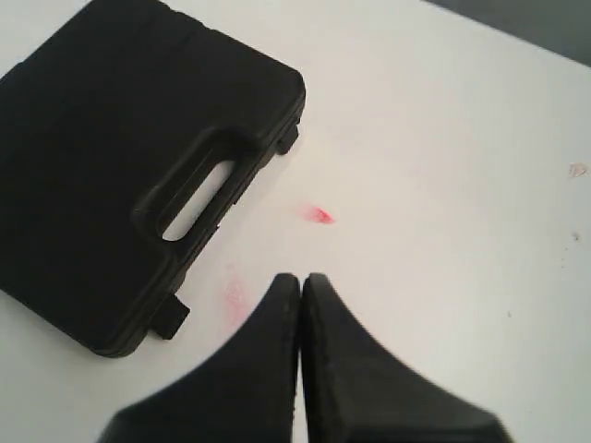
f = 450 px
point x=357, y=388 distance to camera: 0.065 meters.
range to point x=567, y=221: 0.415 meters.
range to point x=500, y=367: 0.360 meters.
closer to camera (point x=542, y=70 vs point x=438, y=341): Point x=438, y=341.
